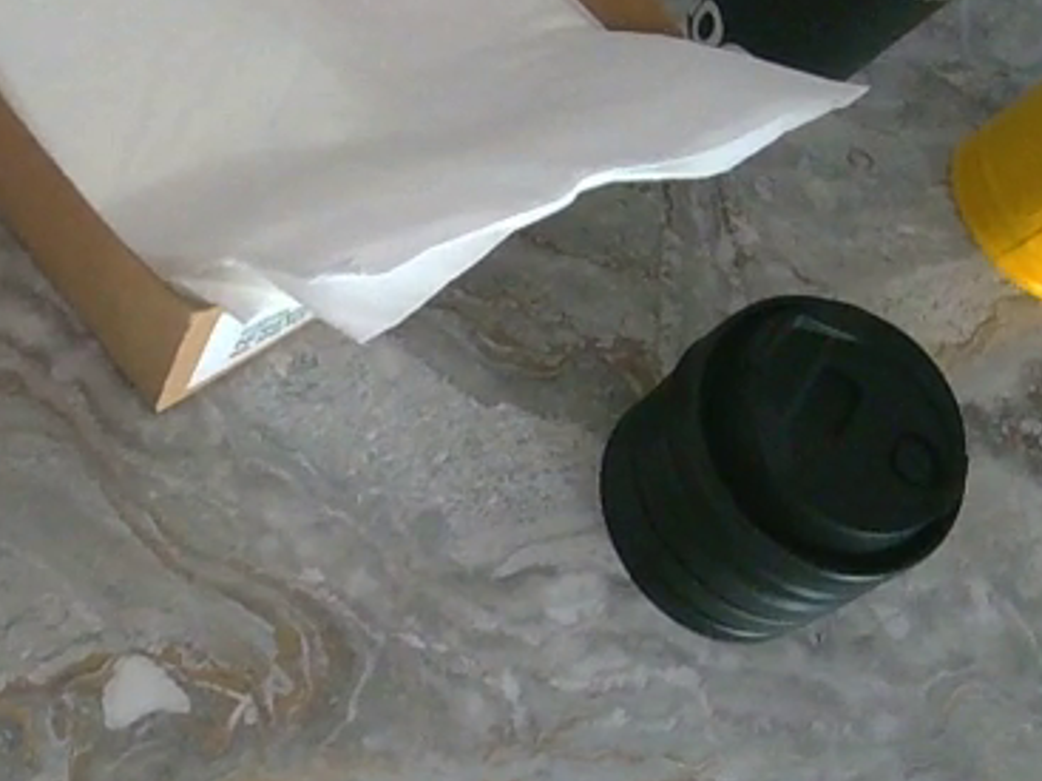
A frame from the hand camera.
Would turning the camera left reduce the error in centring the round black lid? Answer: No.
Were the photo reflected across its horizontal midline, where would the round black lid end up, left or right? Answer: Right.
